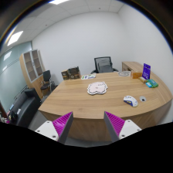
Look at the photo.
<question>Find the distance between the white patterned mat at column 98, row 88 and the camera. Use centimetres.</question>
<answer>63.3 centimetres</answer>
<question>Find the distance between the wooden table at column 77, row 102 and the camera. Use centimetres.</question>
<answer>53.4 centimetres</answer>
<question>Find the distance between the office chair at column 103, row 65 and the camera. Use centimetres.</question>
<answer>145.6 centimetres</answer>
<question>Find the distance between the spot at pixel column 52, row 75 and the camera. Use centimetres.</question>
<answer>242.0 centimetres</answer>
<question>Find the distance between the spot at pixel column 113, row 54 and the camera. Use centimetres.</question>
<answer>167.7 centimetres</answer>
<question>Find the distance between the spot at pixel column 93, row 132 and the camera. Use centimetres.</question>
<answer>50.9 centimetres</answer>
